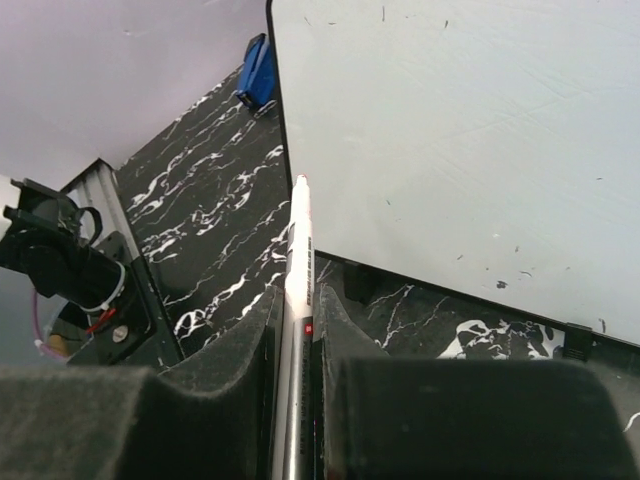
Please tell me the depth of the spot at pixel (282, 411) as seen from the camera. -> The depth is 109 mm.
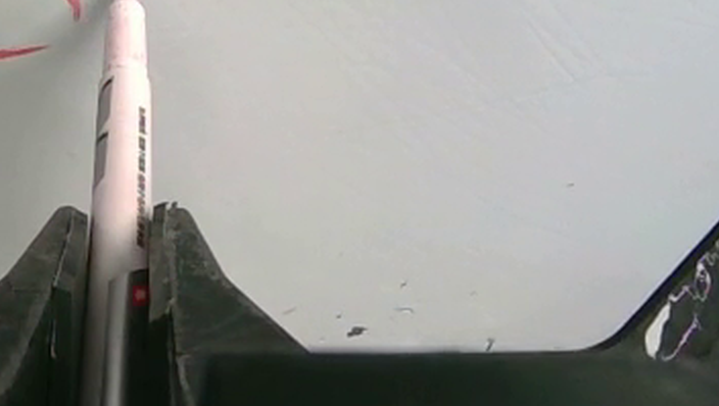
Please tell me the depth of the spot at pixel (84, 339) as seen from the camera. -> The depth is 115 mm.
